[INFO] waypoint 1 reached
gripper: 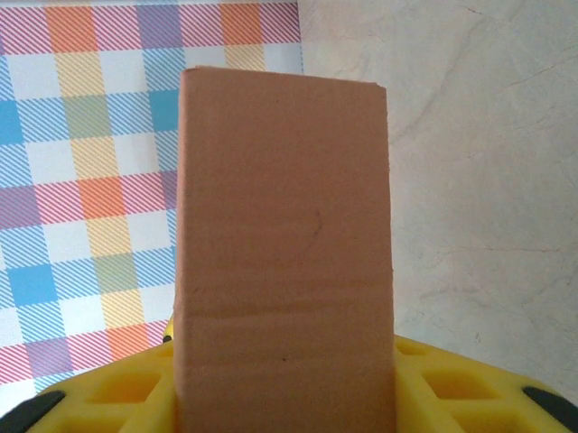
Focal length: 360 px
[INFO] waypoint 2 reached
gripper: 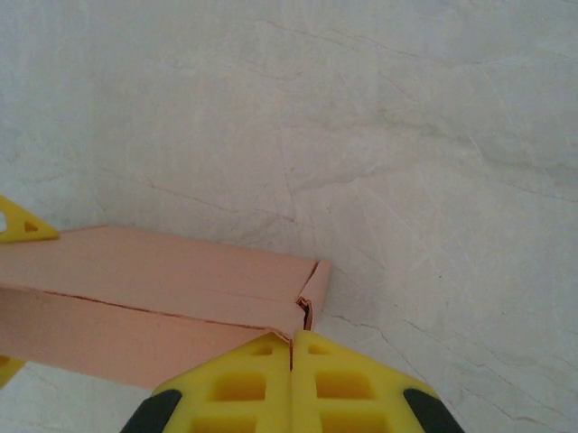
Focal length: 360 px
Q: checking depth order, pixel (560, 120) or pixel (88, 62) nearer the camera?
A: Pixel (560, 120).
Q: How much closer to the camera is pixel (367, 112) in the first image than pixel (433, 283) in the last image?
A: 132 mm.
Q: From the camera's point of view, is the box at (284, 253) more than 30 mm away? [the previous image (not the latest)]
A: Yes.
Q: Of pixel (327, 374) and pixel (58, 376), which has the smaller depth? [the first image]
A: Pixel (327, 374).
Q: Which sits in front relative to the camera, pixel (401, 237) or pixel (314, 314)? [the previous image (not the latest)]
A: Pixel (314, 314).
